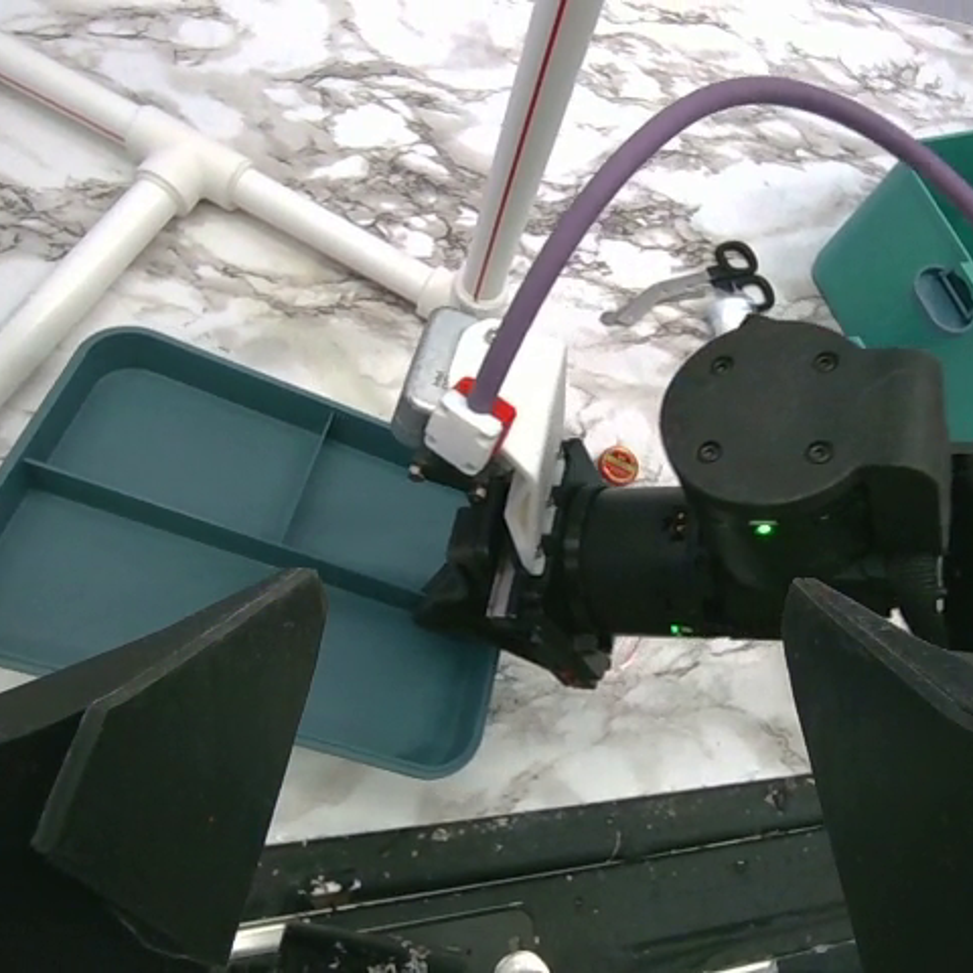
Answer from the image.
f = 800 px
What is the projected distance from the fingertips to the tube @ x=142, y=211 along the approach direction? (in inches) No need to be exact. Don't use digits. thirteen inches
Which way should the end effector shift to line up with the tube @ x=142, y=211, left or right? left
